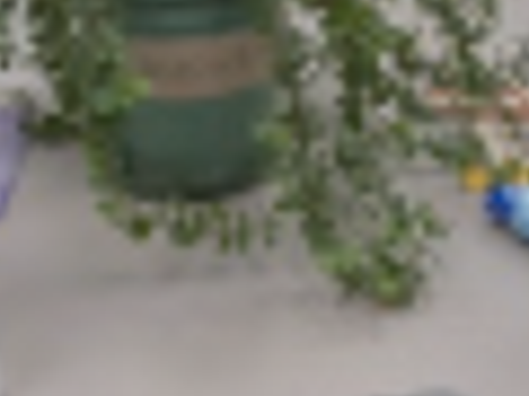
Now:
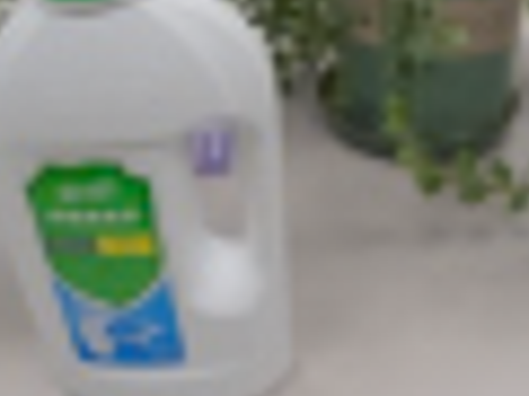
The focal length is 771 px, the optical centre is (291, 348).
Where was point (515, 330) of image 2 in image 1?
[229, 367]
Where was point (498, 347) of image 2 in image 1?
[207, 385]
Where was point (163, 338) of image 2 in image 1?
out of view
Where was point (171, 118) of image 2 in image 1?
out of view
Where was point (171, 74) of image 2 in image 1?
out of view
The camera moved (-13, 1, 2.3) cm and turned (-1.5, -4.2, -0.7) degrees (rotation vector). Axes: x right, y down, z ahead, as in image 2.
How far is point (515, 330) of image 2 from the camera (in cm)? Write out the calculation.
In image 1: (229, 367)
Lens distortion: too large to triangulate
Depth ~ 42.2 cm
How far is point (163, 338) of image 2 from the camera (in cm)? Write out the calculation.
In image 1: out of view, so can't triangulate
Depth ~ 34.5 cm
